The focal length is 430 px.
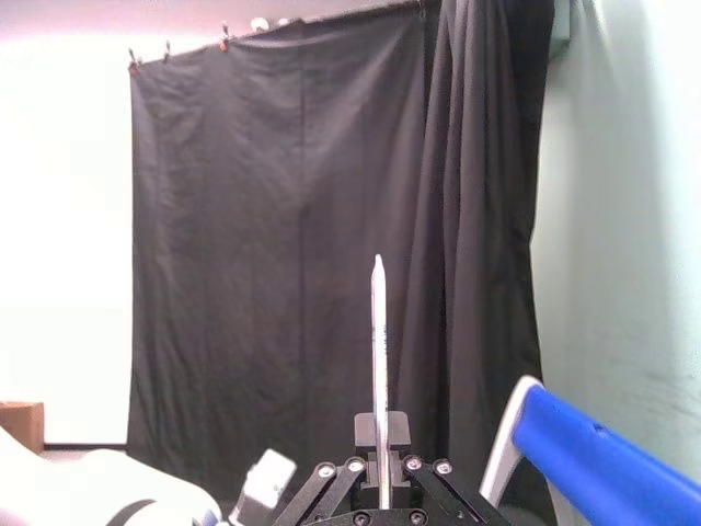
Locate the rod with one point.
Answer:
(380,351)

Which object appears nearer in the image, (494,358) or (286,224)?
(494,358)

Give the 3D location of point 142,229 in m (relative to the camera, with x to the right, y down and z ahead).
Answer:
(-0.752, -0.144, 1.525)

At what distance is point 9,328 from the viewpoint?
2351 mm

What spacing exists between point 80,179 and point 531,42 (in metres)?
2.232

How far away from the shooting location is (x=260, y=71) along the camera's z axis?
1.388m

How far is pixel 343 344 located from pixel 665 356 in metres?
0.775

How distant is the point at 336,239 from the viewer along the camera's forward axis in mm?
1286

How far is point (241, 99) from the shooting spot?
1.412 m

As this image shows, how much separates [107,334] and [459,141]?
79.57 inches

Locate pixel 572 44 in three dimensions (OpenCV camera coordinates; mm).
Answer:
(580, -602, 1139)

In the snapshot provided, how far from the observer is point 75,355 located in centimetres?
222.8

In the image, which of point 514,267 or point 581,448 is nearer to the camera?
point 581,448

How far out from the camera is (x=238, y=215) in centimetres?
139.8

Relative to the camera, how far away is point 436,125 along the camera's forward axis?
1079 millimetres

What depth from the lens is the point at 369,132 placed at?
126.3 cm

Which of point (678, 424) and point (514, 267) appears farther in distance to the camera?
point (514, 267)

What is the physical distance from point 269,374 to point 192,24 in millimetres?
2361
